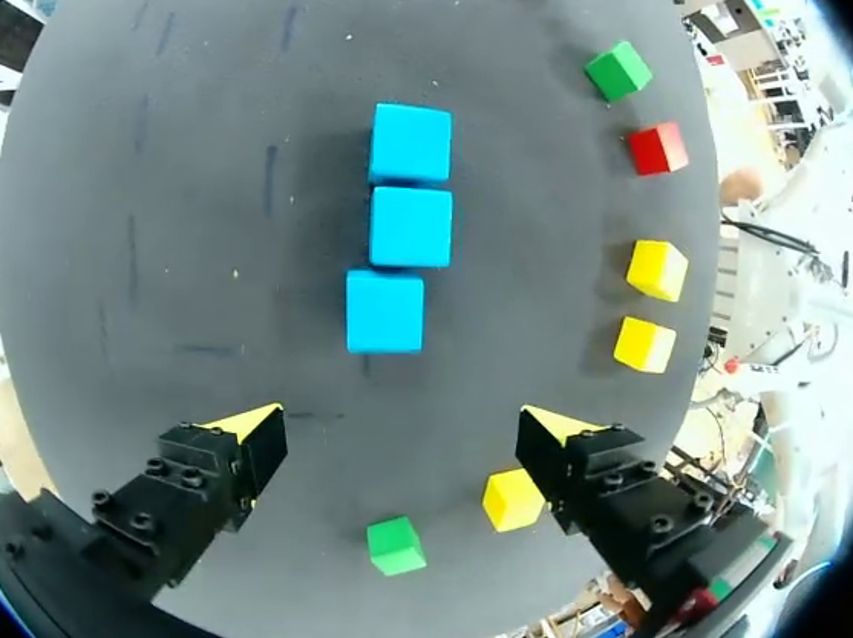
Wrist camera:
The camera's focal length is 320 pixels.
Is the width of the blue cube seen at column 383, row 302 greater than 1 centimetre? yep
The green cube seen at column 394, row 542 stays where it is. Does the yellow cube seen at column 656, row 271 need to be moved left or right to reach it? left
The blue cube seen at column 383, row 302 is the destination. Which way should the yellow cube seen at column 656, row 271 be pushed: left or right? left
To get the yellow cube seen at column 656, row 271 to the green cube seen at column 394, row 542, which way does it have to go in the frame: down or up? down
quick one: in the image, would the blue cube seen at column 383, row 302 go down or up to get to the green cube seen at column 394, row 542? down
